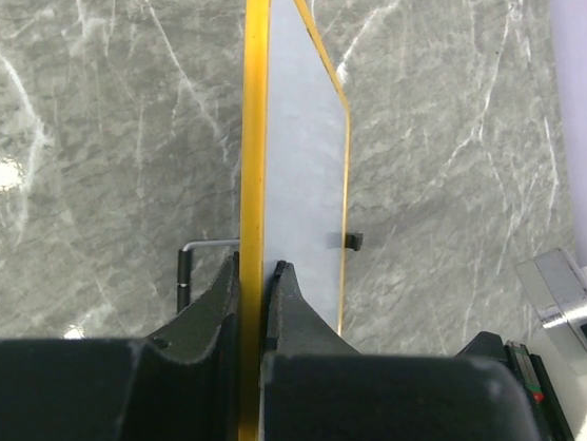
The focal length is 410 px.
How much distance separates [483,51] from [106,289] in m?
0.487

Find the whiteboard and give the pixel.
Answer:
(301,155)

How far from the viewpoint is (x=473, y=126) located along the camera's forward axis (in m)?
0.500

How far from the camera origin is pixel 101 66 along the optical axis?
0.290m

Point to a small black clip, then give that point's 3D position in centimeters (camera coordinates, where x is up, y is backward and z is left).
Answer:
(353, 242), at (-2.0, -38.7, -5.6)

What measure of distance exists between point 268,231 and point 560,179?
0.632 metres

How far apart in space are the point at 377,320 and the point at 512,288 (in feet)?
0.791

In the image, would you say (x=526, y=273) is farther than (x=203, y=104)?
No

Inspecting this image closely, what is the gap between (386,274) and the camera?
447mm

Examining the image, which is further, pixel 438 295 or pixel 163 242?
pixel 438 295

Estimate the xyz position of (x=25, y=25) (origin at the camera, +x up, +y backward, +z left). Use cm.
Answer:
(12.9, -26.5, 17.8)

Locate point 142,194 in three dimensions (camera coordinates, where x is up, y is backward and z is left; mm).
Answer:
(20, -312, 116)

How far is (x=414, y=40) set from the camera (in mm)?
441

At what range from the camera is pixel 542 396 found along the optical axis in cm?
20.3

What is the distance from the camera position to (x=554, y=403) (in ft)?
0.653

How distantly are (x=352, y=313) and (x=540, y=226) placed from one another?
34.2 centimetres

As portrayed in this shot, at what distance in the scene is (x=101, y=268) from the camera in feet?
0.988

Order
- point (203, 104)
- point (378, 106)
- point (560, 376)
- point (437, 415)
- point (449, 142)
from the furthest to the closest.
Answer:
point (449, 142) > point (378, 106) > point (203, 104) > point (560, 376) > point (437, 415)

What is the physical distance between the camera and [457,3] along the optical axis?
471 mm
